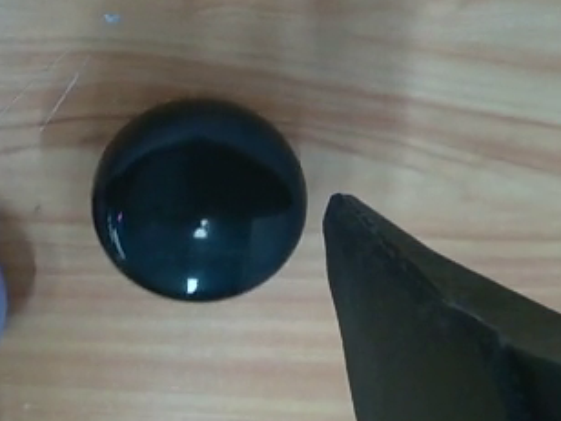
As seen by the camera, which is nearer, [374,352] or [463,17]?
[374,352]

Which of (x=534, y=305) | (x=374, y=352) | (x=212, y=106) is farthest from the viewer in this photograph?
(x=212, y=106)

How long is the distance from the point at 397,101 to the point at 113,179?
69mm

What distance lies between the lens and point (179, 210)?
5.99 inches

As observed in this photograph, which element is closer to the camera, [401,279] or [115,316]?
[401,279]

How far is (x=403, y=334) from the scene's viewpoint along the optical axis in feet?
0.345

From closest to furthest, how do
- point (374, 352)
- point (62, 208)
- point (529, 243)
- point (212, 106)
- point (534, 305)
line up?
point (534, 305) → point (374, 352) → point (212, 106) → point (62, 208) → point (529, 243)

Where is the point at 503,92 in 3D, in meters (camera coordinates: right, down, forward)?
(0.052, -0.028, 0.174)

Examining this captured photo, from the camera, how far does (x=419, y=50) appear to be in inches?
6.53

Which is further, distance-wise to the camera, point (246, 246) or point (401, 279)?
point (246, 246)

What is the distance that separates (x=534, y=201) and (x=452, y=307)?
0.345ft

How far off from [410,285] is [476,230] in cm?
9.5

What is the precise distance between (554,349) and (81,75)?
11.7 centimetres

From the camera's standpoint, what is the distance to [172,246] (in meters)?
0.155

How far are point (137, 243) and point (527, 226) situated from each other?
3.98 inches

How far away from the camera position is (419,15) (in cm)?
16.2

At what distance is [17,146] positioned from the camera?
0.539ft

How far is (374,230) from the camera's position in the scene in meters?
0.126

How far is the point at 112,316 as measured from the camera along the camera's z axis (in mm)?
190

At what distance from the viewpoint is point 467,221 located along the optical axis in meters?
0.189

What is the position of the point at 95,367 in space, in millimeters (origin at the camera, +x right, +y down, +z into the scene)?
(-51, 43, 198)

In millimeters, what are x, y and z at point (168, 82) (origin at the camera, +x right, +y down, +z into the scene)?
(-26, -30, 162)

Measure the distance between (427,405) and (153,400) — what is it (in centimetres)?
12.4
